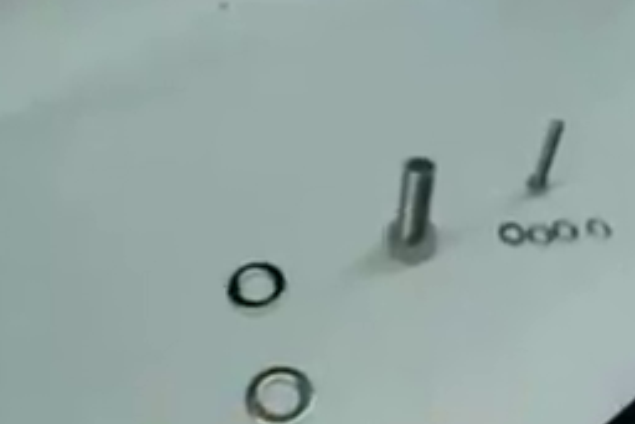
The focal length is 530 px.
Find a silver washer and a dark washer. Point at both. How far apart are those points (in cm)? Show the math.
Silver washer: at (279, 393), depth ≈ 27.3 cm
Dark washer: at (256, 286), depth ≈ 31.7 cm
Offset in the image plane ≈ 5.7 cm
Depth offset = 31.7 - 27.3 = 4.4 cm
Distance = √(offset in the image plane² + depth offset²) = √(5.7² + 4.4²) = 7.2 cm
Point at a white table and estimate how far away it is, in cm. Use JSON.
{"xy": [132, 100], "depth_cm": 45.3}
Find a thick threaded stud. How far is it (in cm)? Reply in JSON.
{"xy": [412, 207], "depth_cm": 30.0}
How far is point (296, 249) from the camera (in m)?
0.335
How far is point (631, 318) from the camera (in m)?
0.296
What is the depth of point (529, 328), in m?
0.295
